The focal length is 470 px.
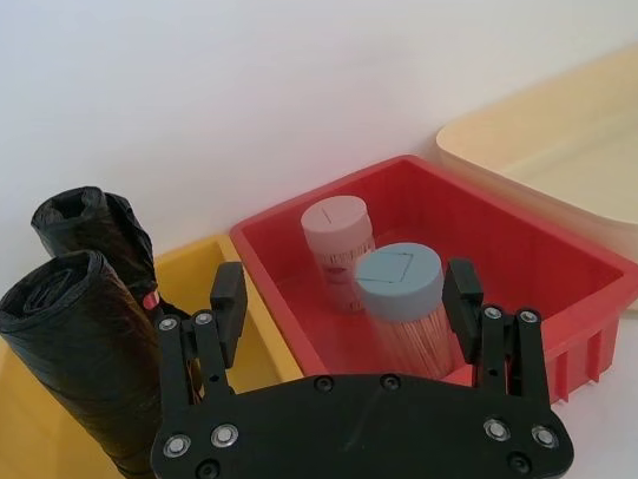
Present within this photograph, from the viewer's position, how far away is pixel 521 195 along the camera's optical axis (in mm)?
329

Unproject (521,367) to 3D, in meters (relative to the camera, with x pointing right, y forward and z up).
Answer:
(0.060, 0.135, -0.038)

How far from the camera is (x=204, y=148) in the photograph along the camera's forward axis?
36.1cm

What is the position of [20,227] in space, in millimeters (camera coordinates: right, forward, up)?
(-206, 324, 9)

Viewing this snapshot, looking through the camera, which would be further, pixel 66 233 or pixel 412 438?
pixel 66 233

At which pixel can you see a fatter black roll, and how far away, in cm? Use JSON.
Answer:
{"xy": [61, 340], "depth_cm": 17.3}

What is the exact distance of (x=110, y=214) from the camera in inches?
10.50

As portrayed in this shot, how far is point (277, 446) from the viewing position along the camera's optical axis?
0.334 feet

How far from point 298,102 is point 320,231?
119 millimetres

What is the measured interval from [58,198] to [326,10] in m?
0.245

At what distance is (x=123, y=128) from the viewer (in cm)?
33.0

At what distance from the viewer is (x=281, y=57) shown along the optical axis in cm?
36.5

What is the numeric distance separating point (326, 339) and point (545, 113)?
1.184ft

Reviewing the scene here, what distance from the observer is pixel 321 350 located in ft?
1.139

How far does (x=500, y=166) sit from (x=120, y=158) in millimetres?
376

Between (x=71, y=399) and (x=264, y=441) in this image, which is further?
(x=71, y=399)

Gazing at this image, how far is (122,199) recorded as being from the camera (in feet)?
0.919

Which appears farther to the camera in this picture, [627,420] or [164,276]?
[164,276]
